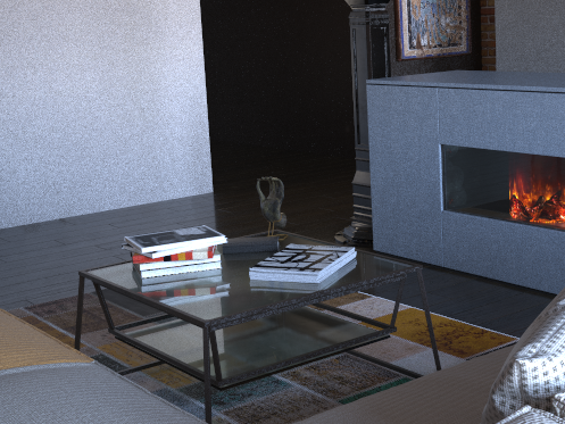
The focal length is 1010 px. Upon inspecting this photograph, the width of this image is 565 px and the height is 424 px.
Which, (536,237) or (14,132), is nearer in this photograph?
(536,237)

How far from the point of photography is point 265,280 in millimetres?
2964

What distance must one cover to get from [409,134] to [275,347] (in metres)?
1.79

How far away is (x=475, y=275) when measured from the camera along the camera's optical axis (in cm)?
435

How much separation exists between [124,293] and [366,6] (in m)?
2.48

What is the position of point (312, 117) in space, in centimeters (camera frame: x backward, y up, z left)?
(-830, 78, -25)

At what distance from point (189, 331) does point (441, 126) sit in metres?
1.68

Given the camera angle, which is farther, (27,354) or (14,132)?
(14,132)

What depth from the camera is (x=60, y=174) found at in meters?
6.19

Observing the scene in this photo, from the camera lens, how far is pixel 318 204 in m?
6.19

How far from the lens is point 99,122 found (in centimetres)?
628

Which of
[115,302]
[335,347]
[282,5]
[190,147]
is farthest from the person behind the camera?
[282,5]

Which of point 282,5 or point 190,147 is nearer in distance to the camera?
point 190,147

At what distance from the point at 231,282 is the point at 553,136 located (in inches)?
62.1

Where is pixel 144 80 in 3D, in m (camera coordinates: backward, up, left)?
(-6.42, 0.84, 0.87)

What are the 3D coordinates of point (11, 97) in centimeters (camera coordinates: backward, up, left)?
(-595, 67, 157)

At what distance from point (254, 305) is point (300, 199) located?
3674 mm

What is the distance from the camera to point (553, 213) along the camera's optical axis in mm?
3943

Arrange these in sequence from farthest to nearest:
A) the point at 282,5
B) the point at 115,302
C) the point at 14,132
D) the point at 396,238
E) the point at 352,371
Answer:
1. the point at 282,5
2. the point at 14,132
3. the point at 396,238
4. the point at 115,302
5. the point at 352,371

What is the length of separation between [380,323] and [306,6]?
213 inches

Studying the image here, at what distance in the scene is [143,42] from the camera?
20.9 feet

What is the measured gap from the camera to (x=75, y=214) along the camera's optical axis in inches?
247

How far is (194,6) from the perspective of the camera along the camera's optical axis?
656cm
